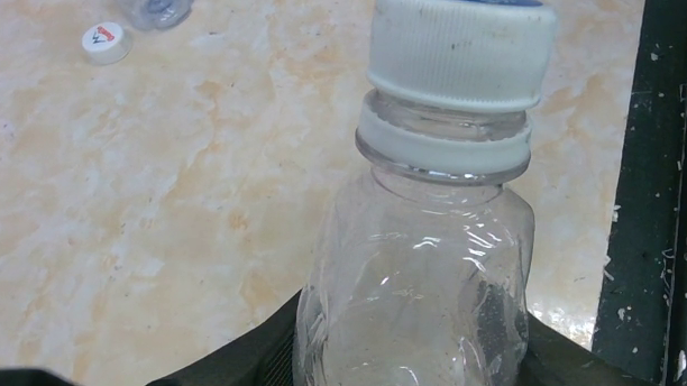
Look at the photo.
Could you figure out which of the bottle at pixel 412,337 and the white cap at pixel 108,43 is farther away? -> The white cap lies farther out.
How wide is the white cap at pixel 108,43, for grasping purposes? No need to be exact. -> Around 3 centimeters across.
